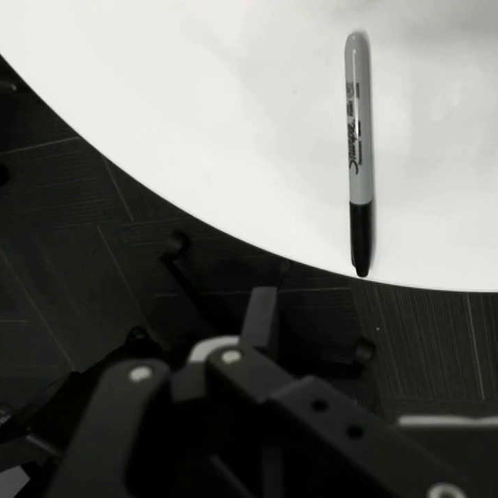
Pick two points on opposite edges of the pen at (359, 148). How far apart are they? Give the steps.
True span ≈ 13.7 cm
Endpoints: (356, 31), (364, 276)
Span in pixels = √((364 − 356)² + (276 − 31)²) = 245 px
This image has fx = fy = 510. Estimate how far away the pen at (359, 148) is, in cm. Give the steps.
Depth = focal length × true span / span in pixels = 510 × 13.7 / 245 = 28.5 cm
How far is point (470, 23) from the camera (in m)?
0.224
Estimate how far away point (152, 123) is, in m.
0.305
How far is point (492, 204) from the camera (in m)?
0.264
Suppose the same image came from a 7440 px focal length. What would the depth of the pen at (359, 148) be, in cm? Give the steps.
Depth = focal length × true span / span in pixels = 7440 × 13.7 / 245 = 416.0 cm
